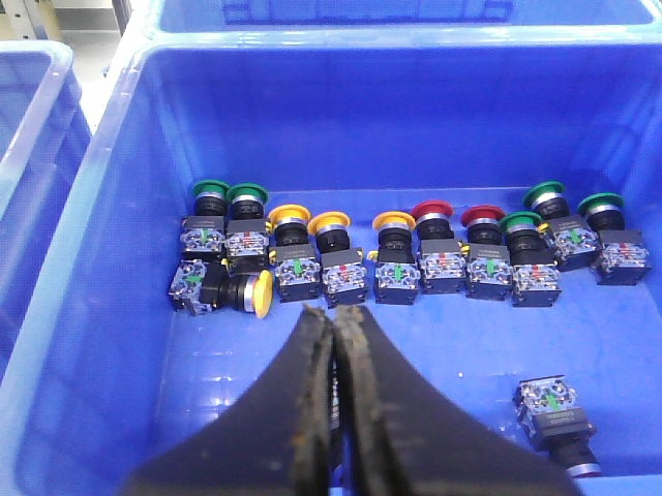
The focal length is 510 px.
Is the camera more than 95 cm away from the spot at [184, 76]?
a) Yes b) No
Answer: b
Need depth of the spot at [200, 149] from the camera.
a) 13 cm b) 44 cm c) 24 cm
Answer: b
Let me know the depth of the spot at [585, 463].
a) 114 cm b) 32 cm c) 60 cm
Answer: b
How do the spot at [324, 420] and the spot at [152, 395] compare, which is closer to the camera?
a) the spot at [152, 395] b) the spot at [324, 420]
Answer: b
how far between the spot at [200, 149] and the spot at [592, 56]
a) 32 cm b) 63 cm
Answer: a
